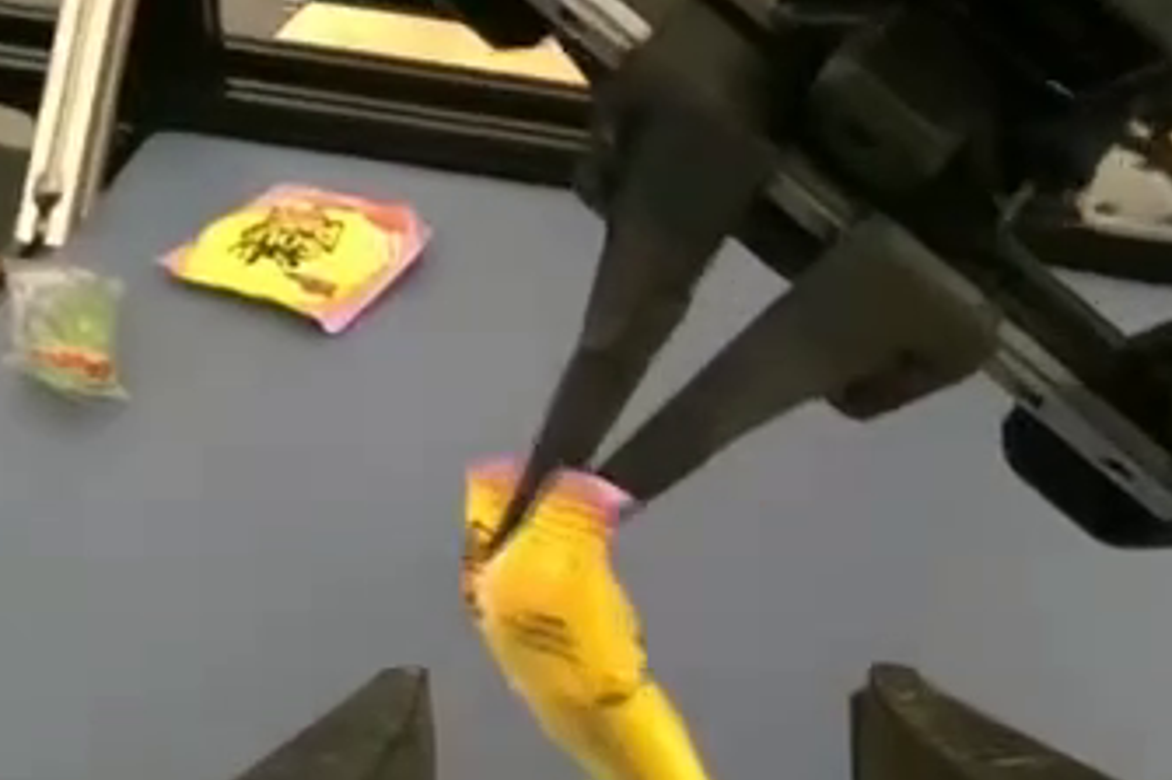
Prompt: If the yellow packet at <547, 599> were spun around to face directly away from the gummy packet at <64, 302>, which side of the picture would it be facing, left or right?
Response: right

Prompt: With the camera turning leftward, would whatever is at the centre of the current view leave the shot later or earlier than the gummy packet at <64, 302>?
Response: earlier

